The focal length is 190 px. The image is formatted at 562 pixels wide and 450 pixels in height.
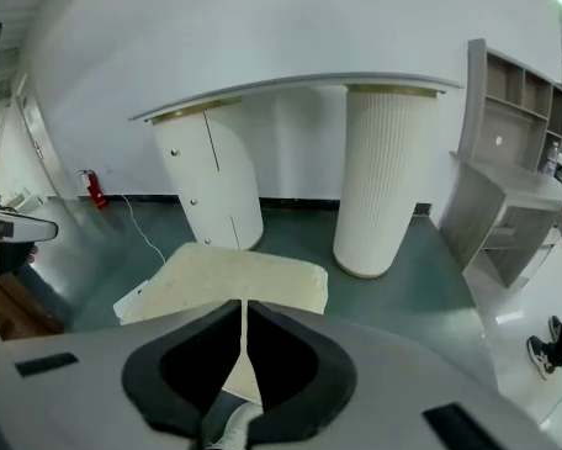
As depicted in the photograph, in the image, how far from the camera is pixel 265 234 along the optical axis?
103.6 centimetres

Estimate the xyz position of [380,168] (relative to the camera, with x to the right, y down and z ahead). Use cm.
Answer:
(28.7, -15.4, 50.2)

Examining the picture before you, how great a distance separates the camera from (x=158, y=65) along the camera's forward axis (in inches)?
27.20

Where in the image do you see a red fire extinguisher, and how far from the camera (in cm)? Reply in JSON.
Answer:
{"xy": [93, 188], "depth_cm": 133.2}

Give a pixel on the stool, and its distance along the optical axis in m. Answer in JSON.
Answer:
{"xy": [232, 279], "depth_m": 0.330}

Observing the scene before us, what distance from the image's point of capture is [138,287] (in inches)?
30.93

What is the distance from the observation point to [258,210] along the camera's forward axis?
2.998 ft

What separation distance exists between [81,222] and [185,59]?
6.456 feet

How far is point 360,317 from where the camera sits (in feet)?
2.192

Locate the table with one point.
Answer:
(303,80)

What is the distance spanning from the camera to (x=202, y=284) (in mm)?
321

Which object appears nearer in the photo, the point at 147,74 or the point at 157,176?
the point at 147,74

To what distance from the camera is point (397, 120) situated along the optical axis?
40.4 centimetres

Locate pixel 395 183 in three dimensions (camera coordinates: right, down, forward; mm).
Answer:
(334, -114, 509)

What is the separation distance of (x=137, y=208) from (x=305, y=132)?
5.177ft

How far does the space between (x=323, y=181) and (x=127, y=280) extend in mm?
1286

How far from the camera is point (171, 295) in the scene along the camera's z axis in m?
0.300

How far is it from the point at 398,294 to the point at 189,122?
1.018m

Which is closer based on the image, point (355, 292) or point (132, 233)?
point (355, 292)

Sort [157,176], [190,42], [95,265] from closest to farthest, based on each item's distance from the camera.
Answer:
[190,42]
[95,265]
[157,176]
